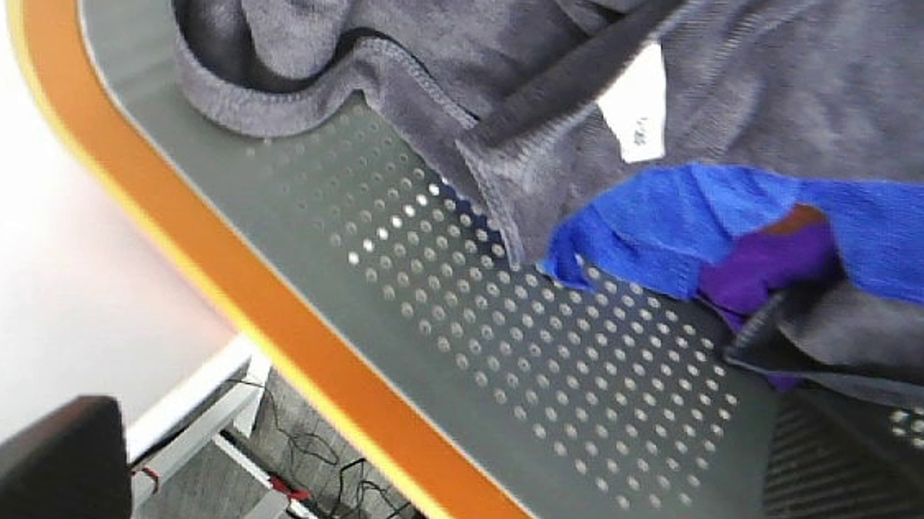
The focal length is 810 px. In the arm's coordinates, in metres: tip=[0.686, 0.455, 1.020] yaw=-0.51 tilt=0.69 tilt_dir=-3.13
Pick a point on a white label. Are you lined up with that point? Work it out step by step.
White label: at (637, 110)
Going straight down, the gripper lands at: (825, 12)
Offset right in the picture ≈ -0.037 m
Offset up in the picture ≈ -0.028 m
Picture right, in the arm's axes = (cos(yaw), sin(yaw)) = (cos(-0.51), sin(-0.51)) = (0.873, -0.488)
Picture up, in the arm's axes = (-sin(yaw), cos(yaw)) = (0.488, 0.873)
Move = offset right × picture right + offset up × picture up = -0.037 × (0.873, -0.488) + (-0.028) × (0.488, 0.873) = (-0.046, -0.006) m
Target = tip + move = (0.686, 0.455) + (-0.046, -0.006) = (0.640, 0.449) m
Length of the move = √((-0.046)² + (-0.006)²) = 0.046 m
Lined up (within 0.02 m)? 0.046 ≥ 0.02, so no
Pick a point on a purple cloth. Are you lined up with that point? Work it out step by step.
Purple cloth: at (765, 266)
Going straight down, the gripper lands at: (825, 12)
Offset right in the picture ≈ 0.003 m
Offset up in the picture ≈ -0.133 m
Picture right, in the arm's axes = (cos(yaw), sin(yaw)) = (cos(-0.51), sin(-0.51)) = (0.873, -0.488)
Picture up, in the arm's axes = (-sin(yaw), cos(yaw)) = (0.488, 0.873)
Move = offset right × picture right + offset up × picture up = 0.003 × (0.873, -0.488) + (-0.133) × (0.488, 0.873) = (-0.062, -0.118) m
Target = tip + move = (0.686, 0.455) + (-0.062, -0.118) = (0.624, 0.337) m
Length of the move = √((-0.062)² + (-0.118)²) = 0.133 m
Lined up (within 0.02 m)? 0.133 ≥ 0.02, so no
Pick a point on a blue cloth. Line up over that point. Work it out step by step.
Blue cloth: at (699, 217)
Going straight down, the gripper lands at: (825, 12)
Offset right in the picture ≈ -0.022 m
Offset up in the picture ≈ -0.098 m
Picture right, in the arm's axes = (cos(yaw), sin(yaw)) = (cos(-0.51), sin(-0.51)) = (0.873, -0.488)
Picture up, in the arm's axes = (-sin(yaw), cos(yaw)) = (0.488, 0.873)
Move = offset right × picture right + offset up × picture up = -0.022 × (0.873, -0.488) + (-0.098) × (0.488, 0.873) = (-0.067, -0.075) m
Target = tip + move = (0.686, 0.455) + (-0.067, -0.075) = (0.619, 0.380) m
Length of the move = √((-0.067)² + (-0.075)²) = 0.101 m
Already lined up (within 0.02 m)? 0.101 ≥ 0.02, so no
